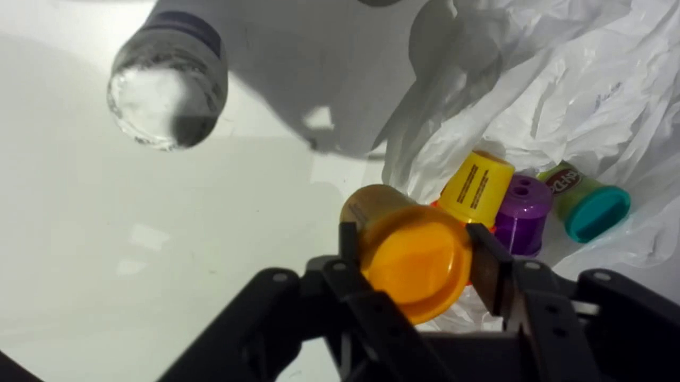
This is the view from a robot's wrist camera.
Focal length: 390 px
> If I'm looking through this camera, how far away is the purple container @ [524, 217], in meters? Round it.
That's 0.30 m.
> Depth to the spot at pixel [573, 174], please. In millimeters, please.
316 mm.
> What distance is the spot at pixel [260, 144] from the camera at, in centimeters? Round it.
Maybe 26 cm.
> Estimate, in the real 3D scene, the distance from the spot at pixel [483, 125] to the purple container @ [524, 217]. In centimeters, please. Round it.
8 cm or so.
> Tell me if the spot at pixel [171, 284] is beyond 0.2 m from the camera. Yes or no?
Yes.
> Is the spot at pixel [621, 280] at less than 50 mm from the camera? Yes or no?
No.
